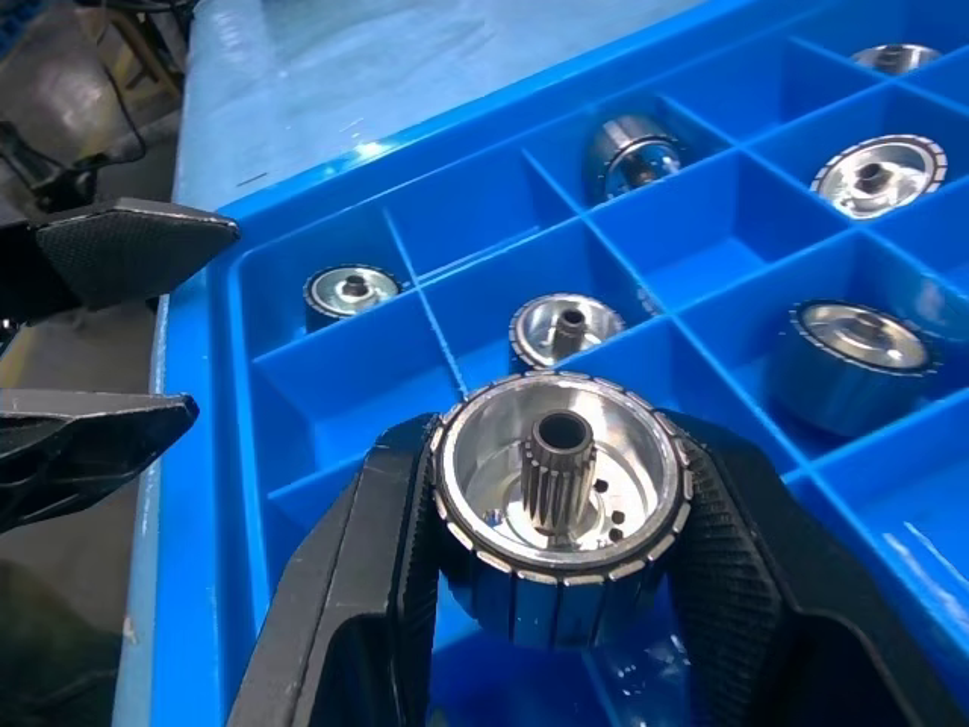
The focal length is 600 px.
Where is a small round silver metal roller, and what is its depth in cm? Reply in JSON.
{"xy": [563, 480], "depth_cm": 7.5}
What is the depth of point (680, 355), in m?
0.149
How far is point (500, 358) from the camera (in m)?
0.195
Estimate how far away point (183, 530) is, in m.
0.122
